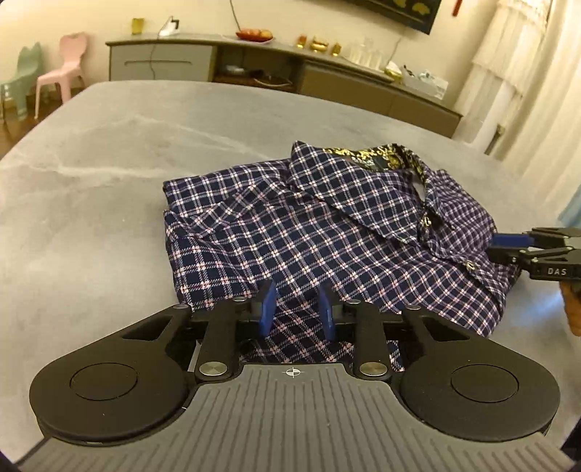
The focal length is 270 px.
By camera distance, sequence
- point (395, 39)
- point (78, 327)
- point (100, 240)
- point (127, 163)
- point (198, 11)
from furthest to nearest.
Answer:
1. point (395, 39)
2. point (198, 11)
3. point (127, 163)
4. point (100, 240)
5. point (78, 327)

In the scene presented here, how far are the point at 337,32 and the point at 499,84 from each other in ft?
4.058

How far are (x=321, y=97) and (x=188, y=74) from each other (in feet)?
2.488

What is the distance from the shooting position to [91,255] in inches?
5.47

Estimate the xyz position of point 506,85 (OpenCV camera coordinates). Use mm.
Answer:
(1541, -1069, 1303)

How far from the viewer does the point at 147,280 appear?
0.142 meters

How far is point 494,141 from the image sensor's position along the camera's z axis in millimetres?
1641

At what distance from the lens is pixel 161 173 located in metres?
0.211

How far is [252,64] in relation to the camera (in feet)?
4.533

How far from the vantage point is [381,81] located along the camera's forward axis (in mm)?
1383

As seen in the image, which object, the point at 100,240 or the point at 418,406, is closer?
the point at 418,406

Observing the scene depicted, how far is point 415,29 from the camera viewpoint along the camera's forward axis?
133.2 cm

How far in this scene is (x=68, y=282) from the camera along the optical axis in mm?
120

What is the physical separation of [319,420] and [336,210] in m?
0.178

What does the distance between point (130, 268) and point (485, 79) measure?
2277 millimetres

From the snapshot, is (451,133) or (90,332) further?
(451,133)

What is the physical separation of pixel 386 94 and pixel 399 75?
1.037 ft

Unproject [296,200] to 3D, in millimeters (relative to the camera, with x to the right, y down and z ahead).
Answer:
(1, -26, 219)

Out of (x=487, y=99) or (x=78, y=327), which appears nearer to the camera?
(x=78, y=327)

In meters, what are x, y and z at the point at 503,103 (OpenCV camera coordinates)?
(1.564, -0.965, 1.410)

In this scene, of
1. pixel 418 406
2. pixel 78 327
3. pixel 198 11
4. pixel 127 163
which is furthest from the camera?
pixel 198 11

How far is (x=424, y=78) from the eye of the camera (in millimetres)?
1630

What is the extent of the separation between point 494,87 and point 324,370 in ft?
7.413
